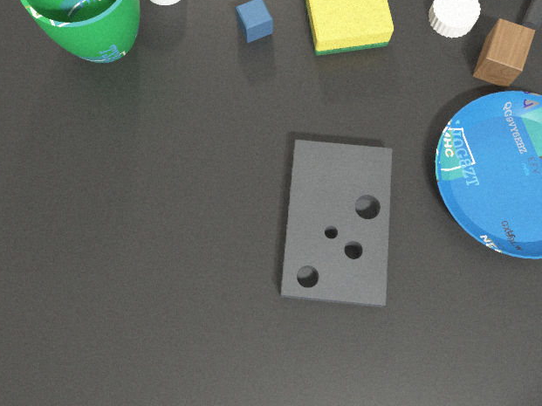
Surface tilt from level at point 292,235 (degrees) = 0
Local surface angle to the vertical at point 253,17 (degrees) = 90
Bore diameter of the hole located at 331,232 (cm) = 1.0
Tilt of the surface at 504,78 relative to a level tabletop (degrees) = 90
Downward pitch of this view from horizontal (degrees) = 75
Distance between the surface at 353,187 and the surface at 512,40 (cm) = 17.0
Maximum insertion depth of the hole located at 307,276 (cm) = 1.2
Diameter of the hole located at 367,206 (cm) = 1.9
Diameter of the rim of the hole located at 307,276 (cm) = 1.6
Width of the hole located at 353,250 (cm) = 1.3
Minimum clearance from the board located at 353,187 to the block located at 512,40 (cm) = 10.0
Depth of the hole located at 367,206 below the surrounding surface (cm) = 1.4
